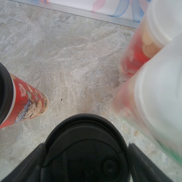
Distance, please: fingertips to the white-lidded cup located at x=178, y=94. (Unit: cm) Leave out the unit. 8.3
